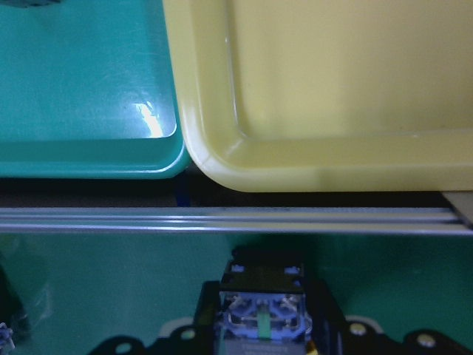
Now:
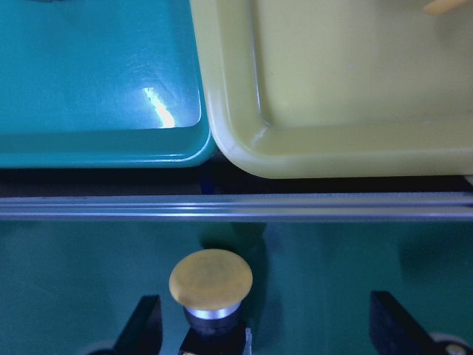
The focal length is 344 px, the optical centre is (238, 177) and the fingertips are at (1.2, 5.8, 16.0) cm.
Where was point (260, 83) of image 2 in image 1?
[237, 94]
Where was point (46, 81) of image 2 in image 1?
[20, 88]
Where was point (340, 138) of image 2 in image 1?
[317, 151]
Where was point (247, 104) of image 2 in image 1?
[223, 115]
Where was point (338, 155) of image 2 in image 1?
[313, 169]
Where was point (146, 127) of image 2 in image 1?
[122, 137]
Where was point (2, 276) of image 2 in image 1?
out of view
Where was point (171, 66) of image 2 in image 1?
[147, 75]
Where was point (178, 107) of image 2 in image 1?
[154, 117]
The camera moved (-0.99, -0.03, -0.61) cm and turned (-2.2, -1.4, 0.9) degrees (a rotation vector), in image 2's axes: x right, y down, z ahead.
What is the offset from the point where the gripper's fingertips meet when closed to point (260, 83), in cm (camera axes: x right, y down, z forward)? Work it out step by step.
Same point in image 1: (237, 94)
Lens distortion: small
With the camera's turn undone = (237, 94) rotated by (2.2, 1.4, -0.9) degrees = (244, 80)
Shift in x = 244 - 260 = -16 px
Pixels from centre = 244 - 238 = 6 px
Depth = (focal length × move right - pixels from centre × move ahead) / shift = (344 × (-0.99) - 6 × (-0.61)) / (-16) = (-340.56 - (-3.66)) / (-16) = -336.9 / (-16) = 21.1 cm
Right of the camera = (x - centre x) × depth / focal length = (260 - 238) × 21.1 / 344 = 1.3 cm
Down from the camera = (y - centre y) × depth / focal length = (83 - 177) × 21.1 / 344 = -5.8 cm
Offset = (right, down, depth) - fingertips = (1.3, -5.8, 21.1) - (1.2, 5.8, 16.0) = (0.1, -11.6, 5.1) cm
If I closed now, would that point be between the fingertips? no
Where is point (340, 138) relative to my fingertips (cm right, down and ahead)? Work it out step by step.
Same point in image 1: (317, 151)
Lens distortion: small
With the camera's turn undone = (317, 151) rotated by (2.2, 1.4, -0.9) degrees = (326, 136)
Shift in x = 326 - 340 = -14 px
Pixels from centre = 326 - 238 = 88 px
Depth = (focal length × move right - pixels from centre × move ahead) / shift = (344 × (-0.99) - 88 × (-0.61)) / (-14) = (-340.56 - (-53.68)) / (-14) = -286.88 / (-14) = 20.5 cm
Right of the camera = (x - centre x) × depth / focal length = (340 - 238) × 20.5 / 344 = 6.1 cm
Down from the camera = (y - centre y) × depth / focal length = (138 - 177) × 20.5 / 344 = -2.3 cm
Offset = (right, down, depth) - fingertips = (6.1, -2.3, 20.5) - (1.2, 5.8, 16.0) = (4.9, -8.1, 4.5) cm
If I closed now, would that point be between the fingertips? no
